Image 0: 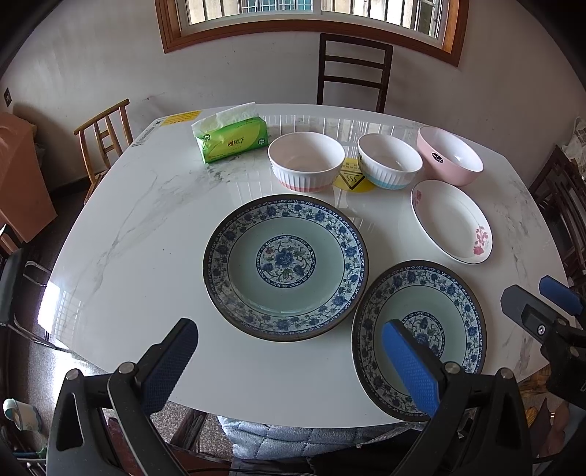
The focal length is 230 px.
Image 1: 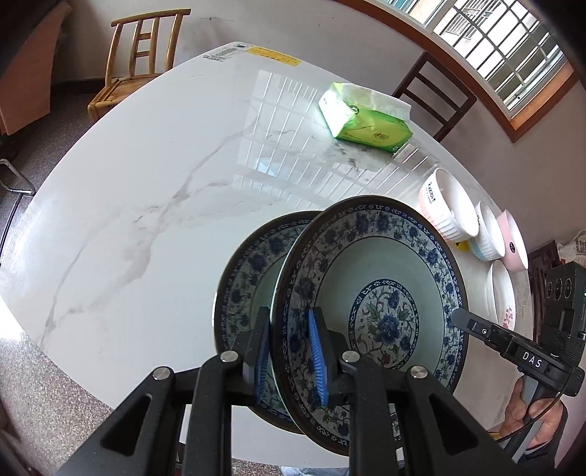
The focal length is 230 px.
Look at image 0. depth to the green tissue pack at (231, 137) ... 364 mm
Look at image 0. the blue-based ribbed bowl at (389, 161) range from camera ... 361 mm
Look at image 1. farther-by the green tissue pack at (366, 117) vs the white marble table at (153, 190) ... 81 mm
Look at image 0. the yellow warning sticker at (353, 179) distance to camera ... 361 mm
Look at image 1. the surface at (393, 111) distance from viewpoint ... 272 mm
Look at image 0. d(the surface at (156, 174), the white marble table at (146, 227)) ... 150 mm
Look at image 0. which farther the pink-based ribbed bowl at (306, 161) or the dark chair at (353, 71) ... the dark chair
